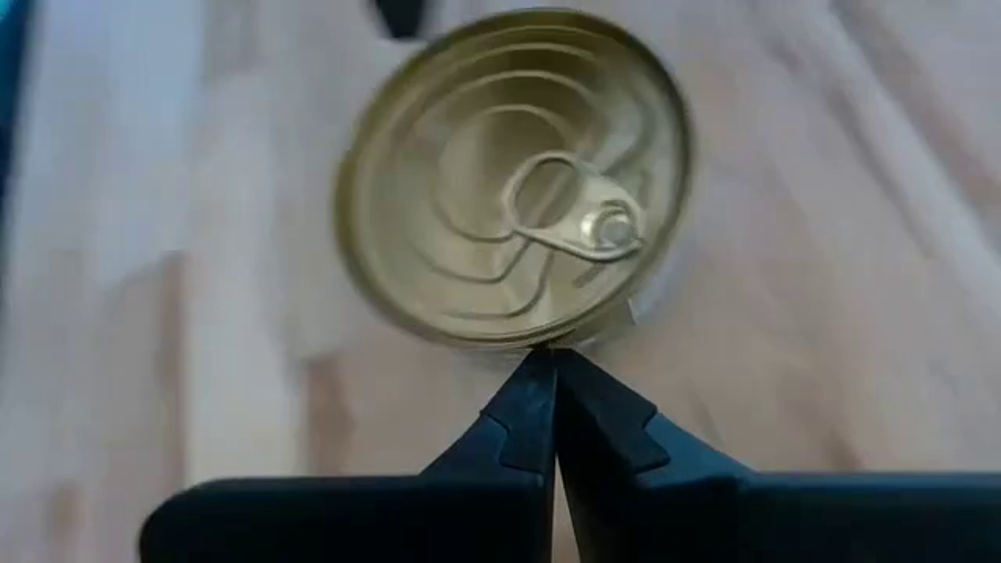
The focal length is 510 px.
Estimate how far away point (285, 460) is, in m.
0.14
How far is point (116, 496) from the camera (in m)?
0.16
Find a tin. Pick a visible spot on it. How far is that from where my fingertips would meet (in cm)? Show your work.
Where the fingertips would meet: at (560, 368), depth ~ 10.9 cm
Tin: at (512, 190), depth ~ 12.0 cm
Ahead = object depth - fingertip depth = 12.0 - 10.9 = 1.1 cm
Right of the fingertips ~ -1.0 cm
Down from the fingertips ~ -4.0 cm
Total distance = sqrt(ahead**2 + right**2 + down**2) = sqrt(1.1**2 + (-1.0)**2 + (-4.0)**2) = 4.3 cm
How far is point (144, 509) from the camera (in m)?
0.15
